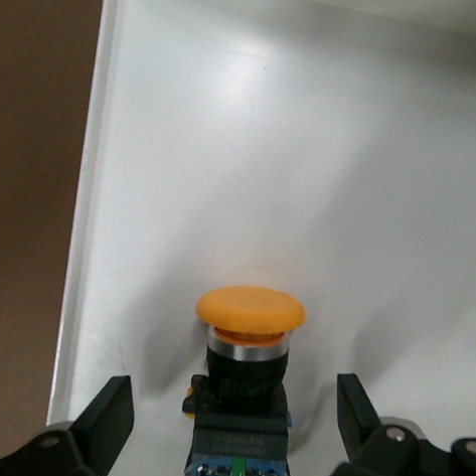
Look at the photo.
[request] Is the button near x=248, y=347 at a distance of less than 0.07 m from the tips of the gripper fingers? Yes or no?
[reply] Yes.
